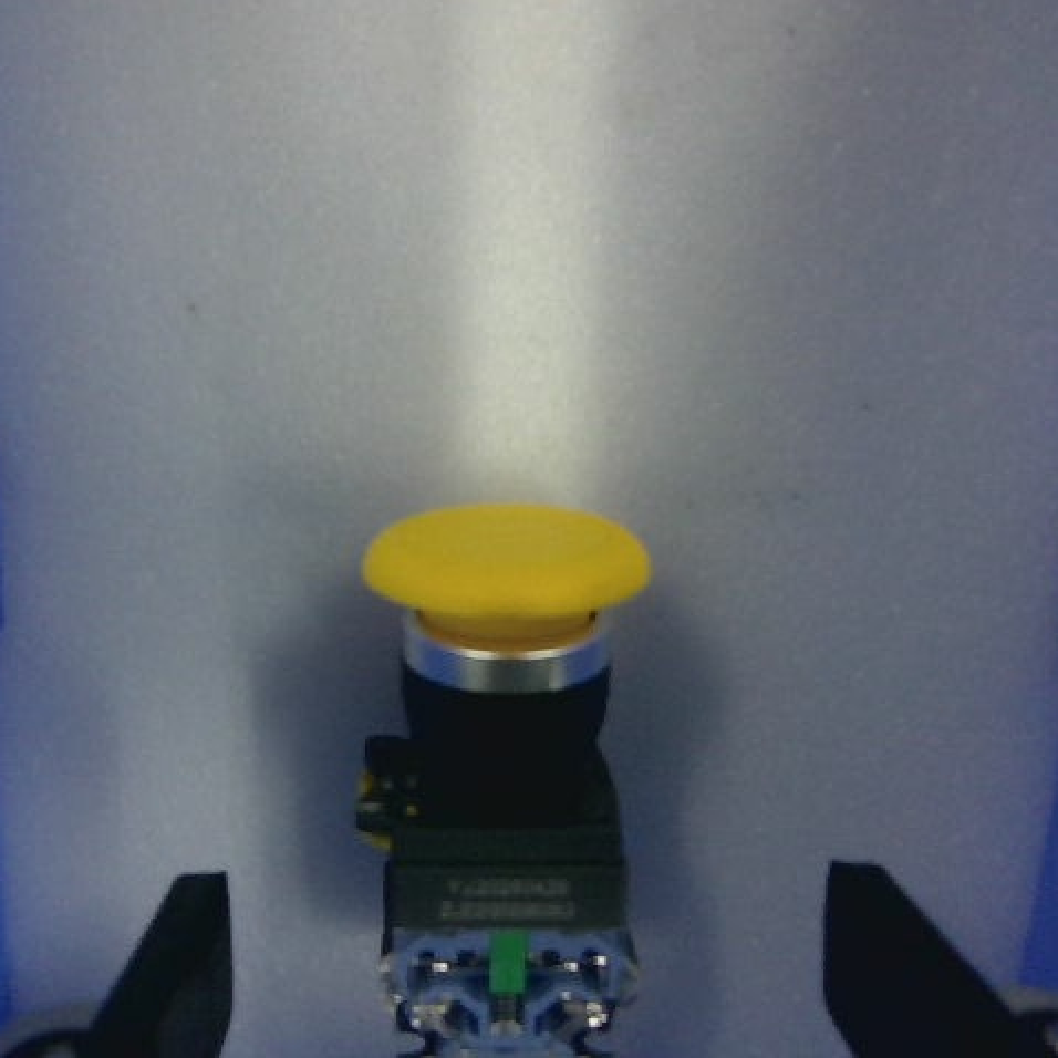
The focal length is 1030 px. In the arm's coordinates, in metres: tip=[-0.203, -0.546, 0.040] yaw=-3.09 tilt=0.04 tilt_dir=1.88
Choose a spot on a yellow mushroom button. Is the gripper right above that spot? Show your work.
Yellow mushroom button: pixel (490, 572)
Where the gripper would land: (522, 897)
Error right in the picture ≈ -0.004 m
Error up in the picture ≈ 0.053 m
Picture right, in the arm's axes = (cos(yaw), sin(yaw)) = (cos(-3.09), sin(-3.09)) = (-0.999, -0.052)
Picture up, in the arm's axes = (-sin(yaw), cos(yaw)) = (0.052, -0.999)
Move = error right × picture right + error up × picture up = -0.004 × (-0.999, -0.052) + 0.053 × (0.052, -0.999) = (0.007, -0.053) m
New position = tip + move = (-0.203, -0.546) + (0.007, -0.053) = (-0.196, -0.599) m
Distance to move = √(0.007² + (-0.053)²) = 0.053 m
Lined up (within 0.02 m)? 0.053 ≥ 0.02, so no
